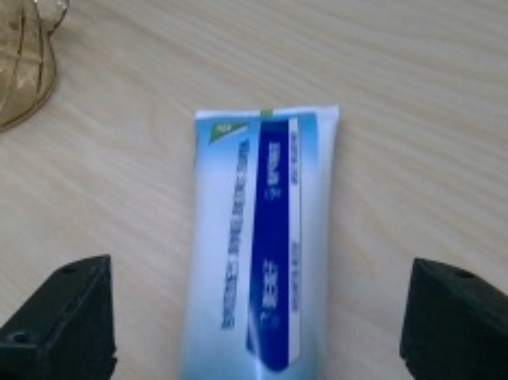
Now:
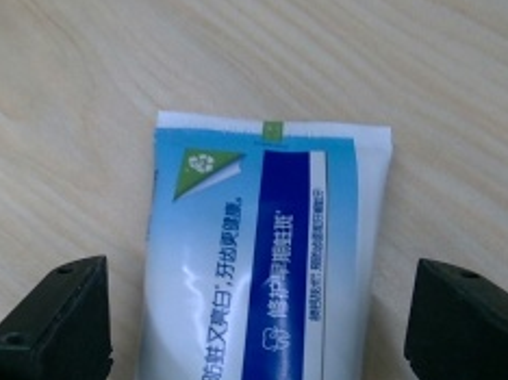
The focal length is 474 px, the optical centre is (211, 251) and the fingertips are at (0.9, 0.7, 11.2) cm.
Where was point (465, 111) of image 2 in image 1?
[388, 100]
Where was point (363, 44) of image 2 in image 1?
[319, 70]
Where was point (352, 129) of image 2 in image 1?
[314, 108]
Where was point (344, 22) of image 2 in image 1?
[306, 61]
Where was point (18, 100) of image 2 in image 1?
[109, 116]
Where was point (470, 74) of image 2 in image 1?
[388, 81]
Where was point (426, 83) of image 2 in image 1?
[361, 87]
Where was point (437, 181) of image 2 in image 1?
[374, 138]
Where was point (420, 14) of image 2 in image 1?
[353, 53]
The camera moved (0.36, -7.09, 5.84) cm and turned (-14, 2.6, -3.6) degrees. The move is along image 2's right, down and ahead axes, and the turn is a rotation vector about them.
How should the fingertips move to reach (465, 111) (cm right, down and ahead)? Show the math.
In image 1: (388, 100)
Lens distortion: small
With the camera's turn undone = (388, 100) rotated by (14, -2.6, 3.6) degrees = (396, -25)
Shift in y = -25 − 111 = -136 px
Pixels from centre = -25 − 251 = -276 px
Depth = (focal length × move down − pixels from centre × move ahead) / shift = (474 × (-7.09) − (-276) × 5.84) / (-136) = (-3360.66 − (-1611.84)) / (-136) = -1748.82 / (-136) = 12.9 cm
Right of the camera = (x − centre x) × depth / focal length = (465 − 211) × 12.9 / 474 = 6.9 cm
Down from the camera = (y − centre y) × depth / focal length = (111 − 251) × 12.9 / 474 = -3.8 cm
Offset = (right, down, depth) − fingertips = (6.9, -3.8, 12.9) − (0.9, 0.7, 11.2) = (6.0, -4.5, 1.7) cm
Between the fingers? no
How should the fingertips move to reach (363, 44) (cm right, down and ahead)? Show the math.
In image 1: (319, 70)
Lens distortion: small
With the camera's turn undone = (319, 70) rotated by (14, -2.6, 3.6) degrees = (326, -69)
Shift in y = -69 − 44 = -113 px
Pixels from centre = -69 − 251 = -320 px
Depth = (focal length × move down − pixels from centre × move ahead) / shift = (474 × (-7.09) − (-320) × 5.84) / (-113) = (-3360.66 − (-1868.8)) / (-113) = -1491.86 / (-113) = 13.2 cm
Right of the camera = (x − centre x) × depth / focal length = (363 − 211) × 13.2 / 474 = 4.2 cm
Down from the camera = (y − centre y) × depth / focal length = (44 − 251) × 13.2 / 474 = -5.8 cm
Offset = (right, down, depth) − fingertips = (4.2, -5.8, 13.2) − (0.9, 0.7, 11.2) = (3.3, -6.5, 2.0) cm
Between the fingers? no
